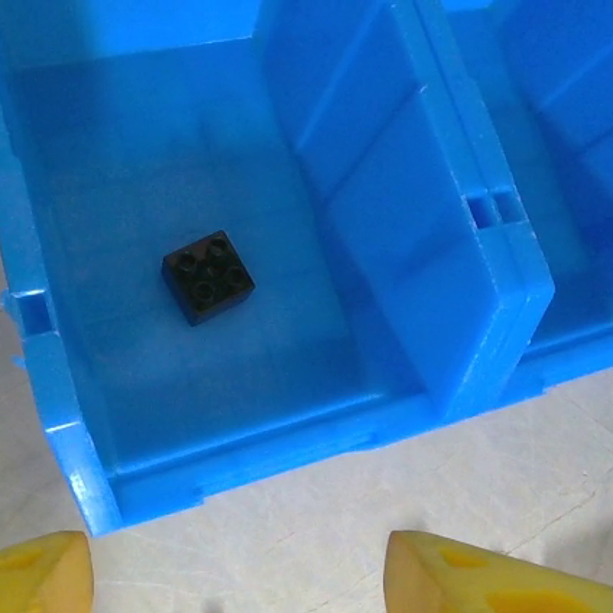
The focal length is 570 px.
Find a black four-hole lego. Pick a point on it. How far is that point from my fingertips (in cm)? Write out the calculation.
Where the fingertips would meet: pixel (238, 563), depth ~ 9.3 cm
Black four-hole lego: pixel (207, 278), depth ~ 25.8 cm
Ahead = object depth - fingertip depth = 25.8 - 9.3 = 16.5 cm
Right of the fingertips ~ -1.2 cm
Down from the fingertips ~ -6.7 cm
Total distance = sqrt(ahead**2 + right**2 + down**2) = sqrt(16.5**2 + (-1.2)**2 + (-6.7)**2) = 17.8 cm
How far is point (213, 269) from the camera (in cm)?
25.9
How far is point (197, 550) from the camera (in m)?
0.254
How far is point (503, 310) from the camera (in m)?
0.180
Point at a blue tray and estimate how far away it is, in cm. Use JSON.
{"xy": [425, 172], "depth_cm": 19.6}
